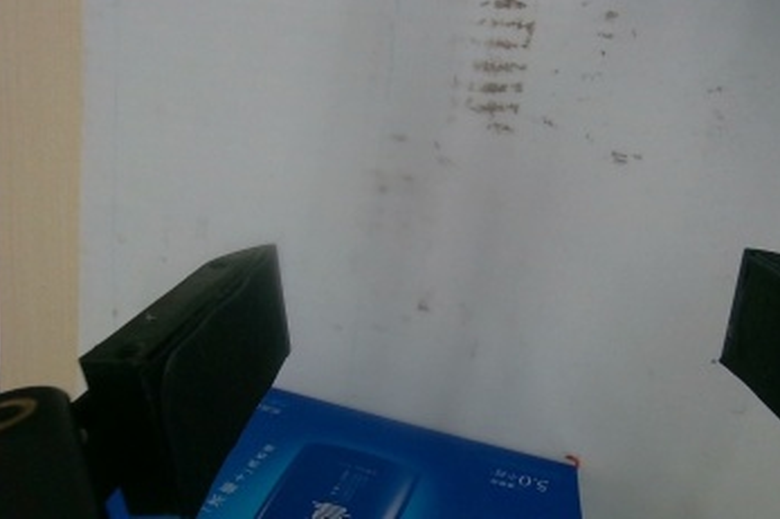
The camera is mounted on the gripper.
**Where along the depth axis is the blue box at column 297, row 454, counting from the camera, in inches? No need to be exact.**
10in or so.

